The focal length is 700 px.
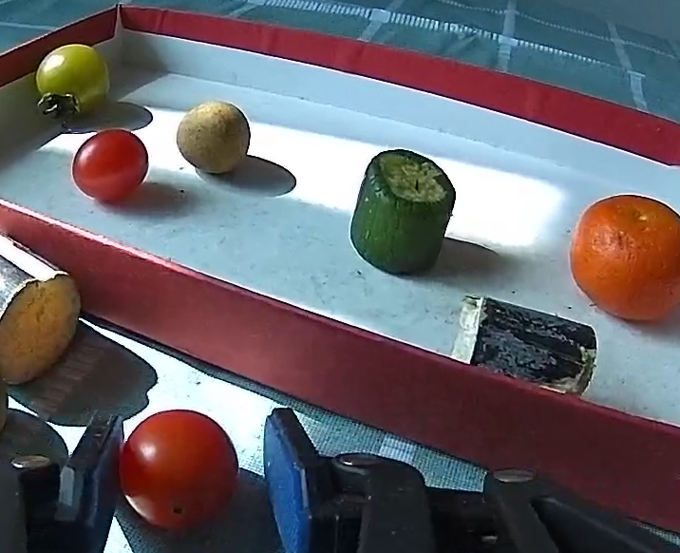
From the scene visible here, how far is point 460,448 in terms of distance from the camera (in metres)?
0.174

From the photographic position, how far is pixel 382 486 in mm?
92

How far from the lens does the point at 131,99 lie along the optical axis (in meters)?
0.331

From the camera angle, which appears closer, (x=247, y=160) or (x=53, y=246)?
(x=53, y=246)

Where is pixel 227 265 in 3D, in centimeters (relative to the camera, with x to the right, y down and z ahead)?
(-3.7, -0.4, 23.1)

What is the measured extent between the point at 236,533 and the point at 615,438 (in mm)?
89

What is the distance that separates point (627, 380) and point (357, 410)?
0.090 meters

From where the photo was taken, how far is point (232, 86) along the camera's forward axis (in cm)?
35.1

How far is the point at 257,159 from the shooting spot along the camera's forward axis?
0.291 meters

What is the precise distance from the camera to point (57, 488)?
0.092 meters

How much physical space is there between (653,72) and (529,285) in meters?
0.319

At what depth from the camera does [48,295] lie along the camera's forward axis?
0.173 m

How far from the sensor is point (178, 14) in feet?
1.149

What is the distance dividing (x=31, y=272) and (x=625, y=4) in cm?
108.2

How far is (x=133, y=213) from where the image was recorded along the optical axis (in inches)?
9.84

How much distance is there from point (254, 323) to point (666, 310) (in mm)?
141

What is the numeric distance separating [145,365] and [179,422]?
5.1cm

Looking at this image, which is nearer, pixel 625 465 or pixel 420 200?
pixel 625 465

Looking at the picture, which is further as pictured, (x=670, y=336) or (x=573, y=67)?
(x=573, y=67)

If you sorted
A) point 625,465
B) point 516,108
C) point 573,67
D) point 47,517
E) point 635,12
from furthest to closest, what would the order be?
point 635,12 → point 573,67 → point 516,108 → point 625,465 → point 47,517

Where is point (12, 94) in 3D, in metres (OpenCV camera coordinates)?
(-0.149, -0.085, 0.296)

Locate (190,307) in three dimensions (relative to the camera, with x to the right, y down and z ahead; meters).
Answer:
(-0.038, 0.008, 0.180)

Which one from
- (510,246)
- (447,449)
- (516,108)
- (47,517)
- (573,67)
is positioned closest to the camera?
(47,517)
